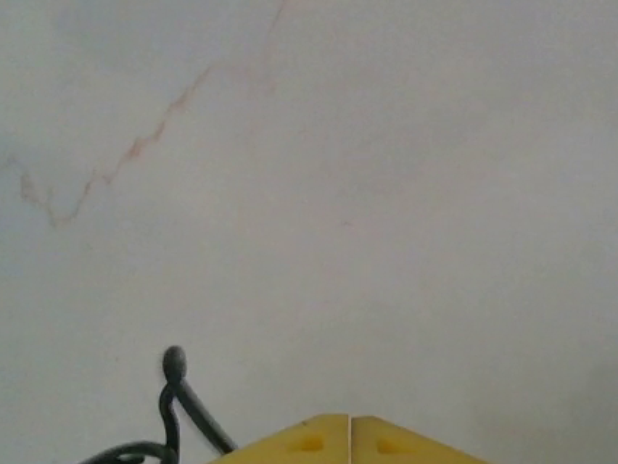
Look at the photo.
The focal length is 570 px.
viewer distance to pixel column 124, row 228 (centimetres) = 20
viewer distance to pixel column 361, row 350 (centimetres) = 15
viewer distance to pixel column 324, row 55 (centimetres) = 18
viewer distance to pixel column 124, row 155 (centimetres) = 21
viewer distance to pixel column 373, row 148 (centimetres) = 16
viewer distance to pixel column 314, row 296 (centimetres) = 16
